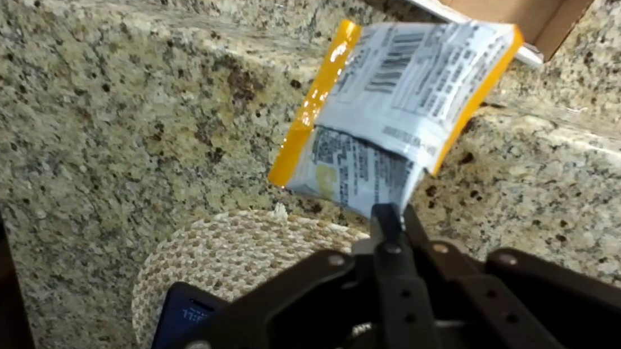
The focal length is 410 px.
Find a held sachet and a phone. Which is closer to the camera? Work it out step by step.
Held sachet: pixel (408, 93), depth ≈ 15.3 cm
Phone: pixel (178, 314), depth ≈ 41.7 cm
Depths: 15.3 < 41.7
Closer: held sachet
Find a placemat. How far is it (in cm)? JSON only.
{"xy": [212, 255], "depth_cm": 39.0}
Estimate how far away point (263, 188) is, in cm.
34.8
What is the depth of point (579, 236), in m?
0.314
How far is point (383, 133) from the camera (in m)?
0.154
